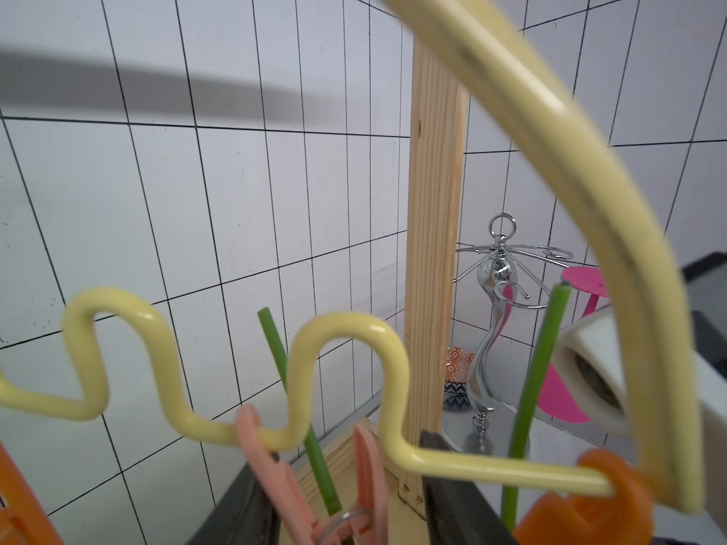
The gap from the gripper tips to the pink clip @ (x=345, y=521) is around 2.0 centimetres.
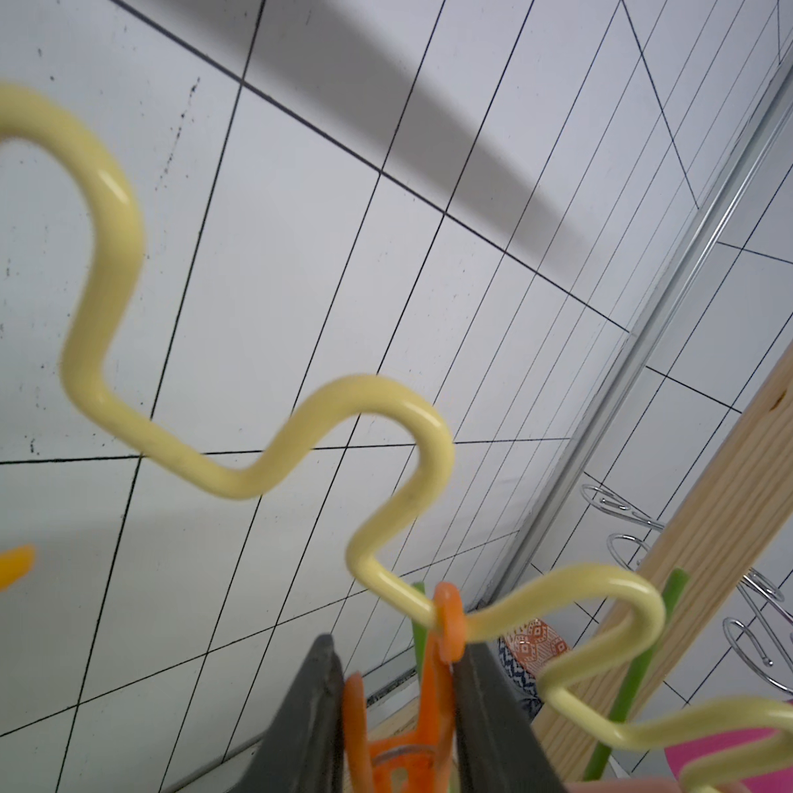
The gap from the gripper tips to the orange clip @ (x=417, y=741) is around 1.8 centimetres.
